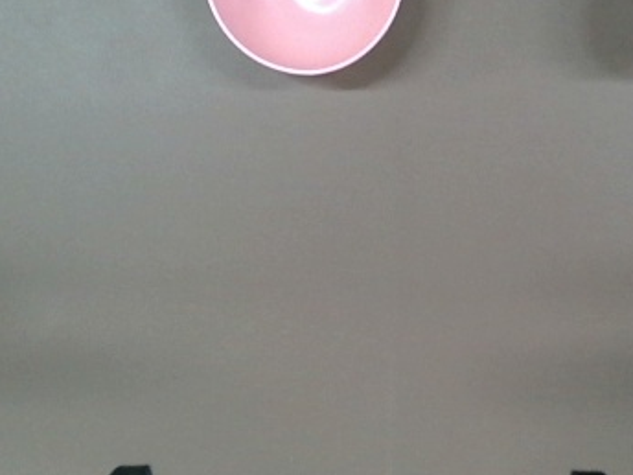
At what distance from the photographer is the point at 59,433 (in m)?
0.631

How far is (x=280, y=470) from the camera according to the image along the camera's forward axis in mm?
604

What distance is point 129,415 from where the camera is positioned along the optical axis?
618 millimetres

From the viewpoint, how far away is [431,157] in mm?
540

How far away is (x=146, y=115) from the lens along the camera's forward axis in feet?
1.875

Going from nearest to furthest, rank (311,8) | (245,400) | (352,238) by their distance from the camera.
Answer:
(311,8), (352,238), (245,400)

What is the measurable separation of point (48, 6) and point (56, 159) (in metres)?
0.116

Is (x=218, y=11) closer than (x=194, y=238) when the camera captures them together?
Yes

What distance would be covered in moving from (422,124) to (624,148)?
15.5cm

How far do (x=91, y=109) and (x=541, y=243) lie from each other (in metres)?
0.365

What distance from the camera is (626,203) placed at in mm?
520

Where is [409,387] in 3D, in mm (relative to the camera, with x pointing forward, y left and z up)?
(574, -76, -121)

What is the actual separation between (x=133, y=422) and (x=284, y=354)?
5.60 inches

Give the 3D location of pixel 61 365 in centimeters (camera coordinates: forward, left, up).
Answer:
(62.0, 20.7, -10.5)

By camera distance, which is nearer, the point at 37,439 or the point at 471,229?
the point at 471,229

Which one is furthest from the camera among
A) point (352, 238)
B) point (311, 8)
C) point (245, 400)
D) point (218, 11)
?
point (245, 400)

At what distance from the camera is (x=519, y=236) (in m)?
0.538

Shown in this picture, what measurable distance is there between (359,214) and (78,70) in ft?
0.798

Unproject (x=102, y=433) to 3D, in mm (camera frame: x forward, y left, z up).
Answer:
(625, 176, -164)

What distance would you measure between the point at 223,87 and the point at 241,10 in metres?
0.068

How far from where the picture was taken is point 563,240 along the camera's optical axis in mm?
533

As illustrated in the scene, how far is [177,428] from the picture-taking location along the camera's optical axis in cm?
61.3

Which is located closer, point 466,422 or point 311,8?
point 311,8
